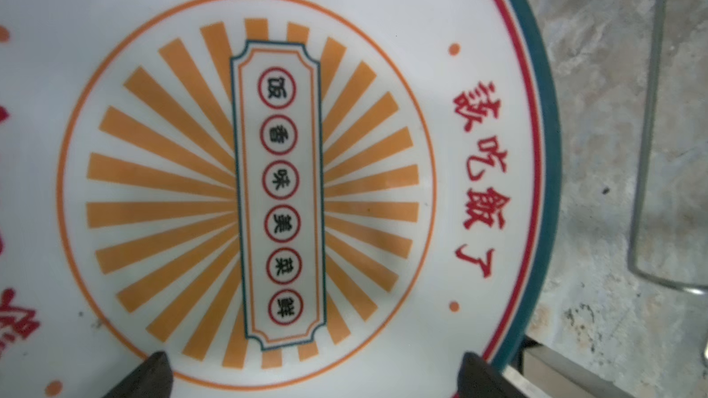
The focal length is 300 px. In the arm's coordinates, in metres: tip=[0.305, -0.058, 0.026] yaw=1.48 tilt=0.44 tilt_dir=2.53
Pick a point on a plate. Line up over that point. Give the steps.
Plate: at (226, 128)
Going straight down, the gripper lands at: (300, 337)
Error right in the picture ~ -0.025 m
Error up in the picture ~ 0.070 m
Picture right, in the arm's axes = (cos(yaw), sin(yaw)) = (cos(1.48), sin(1.48)) = (0.091, 0.996)
Picture up, in the arm's axes = (-sin(yaw), cos(yaw)) = (-0.996, 0.091)
Move = error right * picture right + error up * picture up = -0.025 * (0.091, 0.996) + 0.070 * (-0.996, 0.091) = (-0.072, -0.019) m
New position = tip + move = (0.305, -0.058) + (-0.072, -0.019) = (0.233, -0.077) m
Length of the move = sqrt((-0.072)**2 + (-0.019)**2) = 0.074 m
Lined up to begin with (within 0.02 m)? 0.074 >= 0.02, so no
